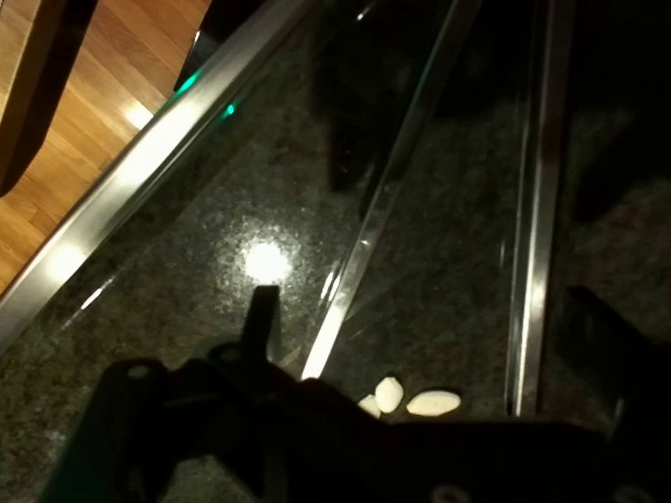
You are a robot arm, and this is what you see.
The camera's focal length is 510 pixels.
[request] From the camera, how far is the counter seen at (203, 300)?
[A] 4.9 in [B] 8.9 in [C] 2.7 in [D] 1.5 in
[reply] B
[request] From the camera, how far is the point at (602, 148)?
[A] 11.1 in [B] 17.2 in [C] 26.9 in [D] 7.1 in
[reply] D
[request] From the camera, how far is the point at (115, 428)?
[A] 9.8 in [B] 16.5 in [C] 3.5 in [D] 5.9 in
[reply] C
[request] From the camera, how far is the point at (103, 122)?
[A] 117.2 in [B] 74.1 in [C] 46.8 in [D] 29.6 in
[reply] C
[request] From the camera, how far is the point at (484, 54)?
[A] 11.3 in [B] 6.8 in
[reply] B
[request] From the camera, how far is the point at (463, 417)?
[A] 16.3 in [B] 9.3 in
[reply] B
